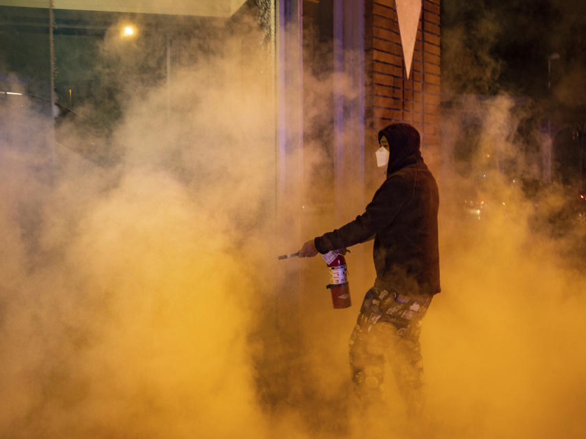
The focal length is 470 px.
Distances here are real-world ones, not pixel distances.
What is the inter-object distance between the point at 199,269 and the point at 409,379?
1693 mm

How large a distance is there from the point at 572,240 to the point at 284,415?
720 cm

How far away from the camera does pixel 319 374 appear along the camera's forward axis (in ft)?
10.4

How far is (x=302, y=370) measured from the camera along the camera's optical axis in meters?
3.20

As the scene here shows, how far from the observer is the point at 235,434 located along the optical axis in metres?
2.49

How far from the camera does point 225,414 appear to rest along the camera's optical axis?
2.66 metres

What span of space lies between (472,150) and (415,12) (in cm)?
1571

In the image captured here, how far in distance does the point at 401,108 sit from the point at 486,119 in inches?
684

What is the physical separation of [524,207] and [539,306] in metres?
3.90

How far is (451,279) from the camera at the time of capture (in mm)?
4189

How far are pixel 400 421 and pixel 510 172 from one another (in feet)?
57.1

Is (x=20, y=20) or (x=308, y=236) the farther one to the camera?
(x=308, y=236)

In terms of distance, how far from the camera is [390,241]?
7.68 ft

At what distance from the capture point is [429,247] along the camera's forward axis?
236 cm

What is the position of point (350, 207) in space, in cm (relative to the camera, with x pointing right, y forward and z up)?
(45, 367, 9)

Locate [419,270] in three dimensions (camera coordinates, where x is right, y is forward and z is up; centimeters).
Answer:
(61, 230, -25)

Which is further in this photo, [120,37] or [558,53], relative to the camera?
[558,53]

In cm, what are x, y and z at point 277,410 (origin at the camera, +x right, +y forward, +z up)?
(-9, 274, -111)

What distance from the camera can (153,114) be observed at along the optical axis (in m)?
3.49

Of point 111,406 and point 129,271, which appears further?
point 129,271

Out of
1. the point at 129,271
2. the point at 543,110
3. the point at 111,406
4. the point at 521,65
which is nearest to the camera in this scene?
the point at 111,406

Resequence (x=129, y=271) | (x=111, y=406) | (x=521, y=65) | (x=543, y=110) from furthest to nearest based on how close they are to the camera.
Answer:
(x=543, y=110), (x=521, y=65), (x=129, y=271), (x=111, y=406)

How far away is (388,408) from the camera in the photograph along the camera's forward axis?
2566mm
